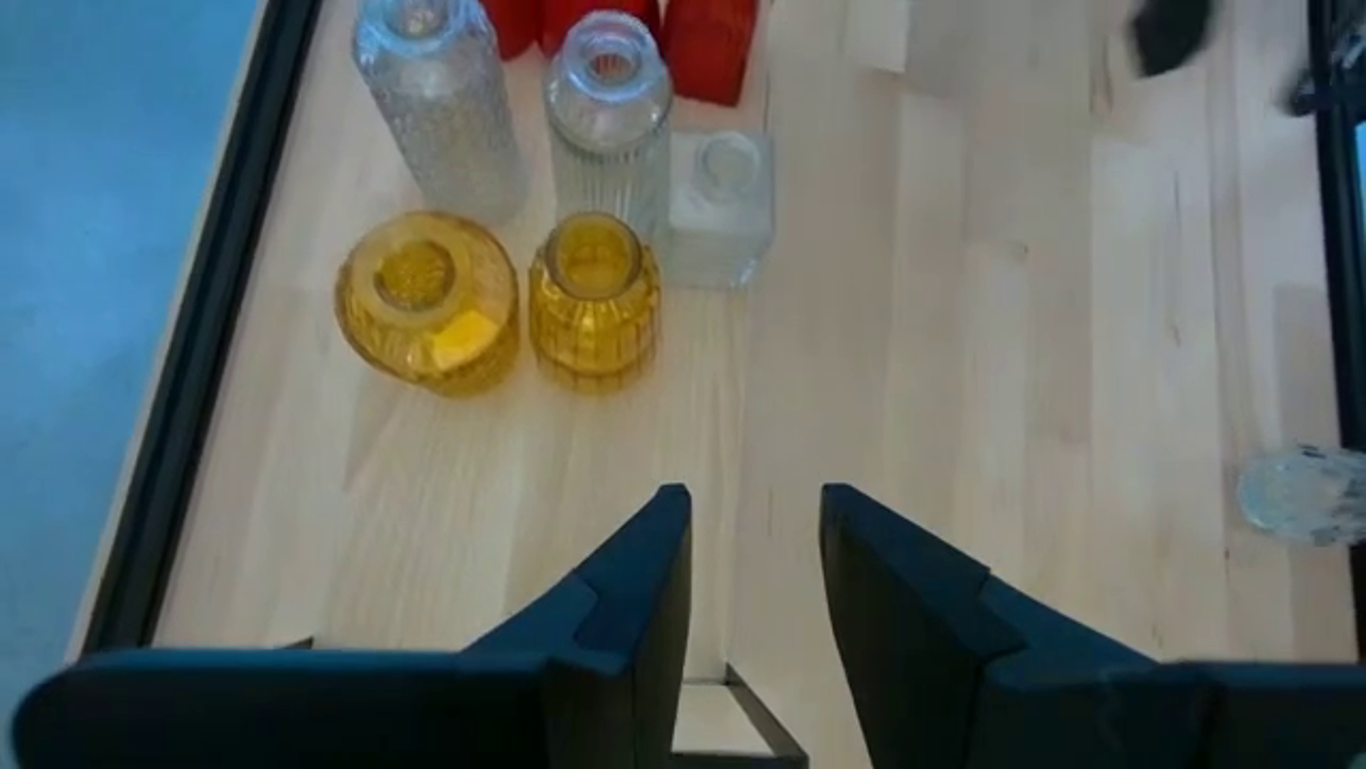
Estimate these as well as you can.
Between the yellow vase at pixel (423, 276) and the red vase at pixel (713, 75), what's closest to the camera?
The yellow vase
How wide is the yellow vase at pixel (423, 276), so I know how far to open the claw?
67mm
